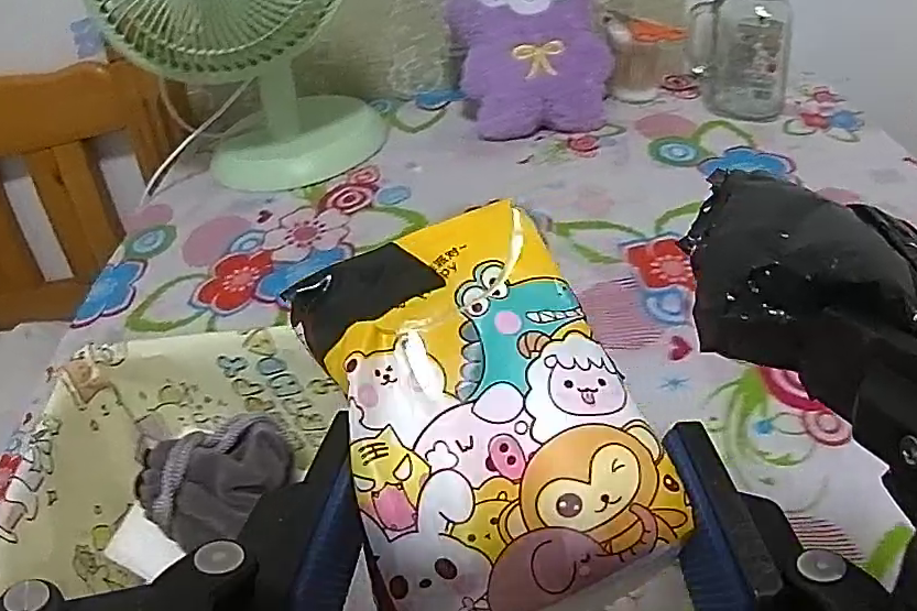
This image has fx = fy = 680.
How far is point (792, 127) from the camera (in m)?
0.606
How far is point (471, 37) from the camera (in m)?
0.598
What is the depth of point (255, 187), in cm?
56.2
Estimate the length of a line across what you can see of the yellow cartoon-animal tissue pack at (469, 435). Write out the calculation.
Actual size ≈ 4.7 cm
Opposite edges: (354, 484), (620, 373)
Size in pixels = √((620 - 354)² + (484 - 373)²) = 288 px
